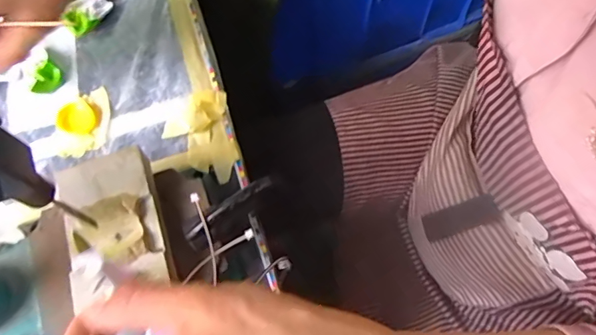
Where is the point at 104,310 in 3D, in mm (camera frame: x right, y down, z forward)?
(-89, 66, 213)

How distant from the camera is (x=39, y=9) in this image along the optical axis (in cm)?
28.7

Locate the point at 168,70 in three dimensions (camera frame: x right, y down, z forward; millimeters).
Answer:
(-112, -84, 406)

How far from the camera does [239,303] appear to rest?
0.198m

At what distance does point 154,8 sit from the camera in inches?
17.15

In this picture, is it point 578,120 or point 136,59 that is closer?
point 578,120

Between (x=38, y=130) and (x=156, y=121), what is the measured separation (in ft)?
0.324

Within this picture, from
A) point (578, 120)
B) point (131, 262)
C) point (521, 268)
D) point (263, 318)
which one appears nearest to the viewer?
point (263, 318)

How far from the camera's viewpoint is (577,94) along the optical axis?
0.695ft

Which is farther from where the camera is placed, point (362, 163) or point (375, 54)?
point (375, 54)

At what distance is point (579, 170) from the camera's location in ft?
0.714

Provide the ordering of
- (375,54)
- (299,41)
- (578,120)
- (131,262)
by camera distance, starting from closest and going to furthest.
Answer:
(578,120)
(131,262)
(299,41)
(375,54)

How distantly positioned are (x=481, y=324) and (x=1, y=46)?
1.493ft

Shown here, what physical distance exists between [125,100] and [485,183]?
31.5cm

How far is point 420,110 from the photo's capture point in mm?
470

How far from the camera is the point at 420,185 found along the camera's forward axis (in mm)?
438

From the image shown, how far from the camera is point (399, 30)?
0.819 metres

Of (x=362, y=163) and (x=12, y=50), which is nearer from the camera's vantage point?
(x=12, y=50)

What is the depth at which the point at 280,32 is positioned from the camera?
26.47 inches

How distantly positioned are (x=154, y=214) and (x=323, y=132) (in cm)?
24.6

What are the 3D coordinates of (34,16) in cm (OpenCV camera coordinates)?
(-16.1, -9.2, 28.8)

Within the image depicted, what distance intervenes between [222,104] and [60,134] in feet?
0.442

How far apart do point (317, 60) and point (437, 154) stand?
1.306 feet
